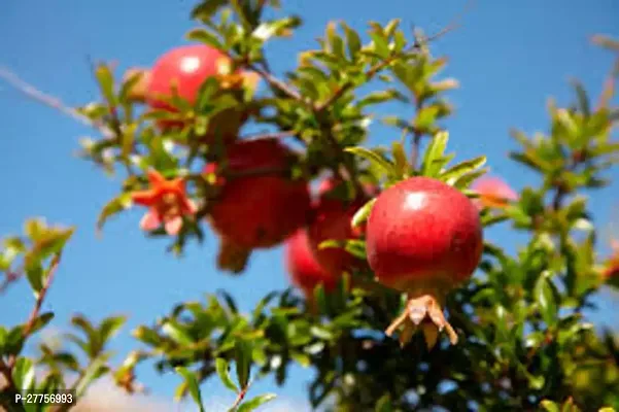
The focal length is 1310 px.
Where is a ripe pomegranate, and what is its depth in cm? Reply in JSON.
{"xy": [423, 249], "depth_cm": 88.1}
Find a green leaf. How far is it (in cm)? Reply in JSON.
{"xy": [547, 300], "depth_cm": 104.7}
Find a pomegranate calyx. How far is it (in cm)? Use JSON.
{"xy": [422, 320], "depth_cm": 90.4}
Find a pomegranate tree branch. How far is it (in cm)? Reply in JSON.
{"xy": [37, 305], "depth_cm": 96.4}
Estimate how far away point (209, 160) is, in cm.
120.3
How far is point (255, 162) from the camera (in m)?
1.201
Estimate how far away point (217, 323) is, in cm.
113.6
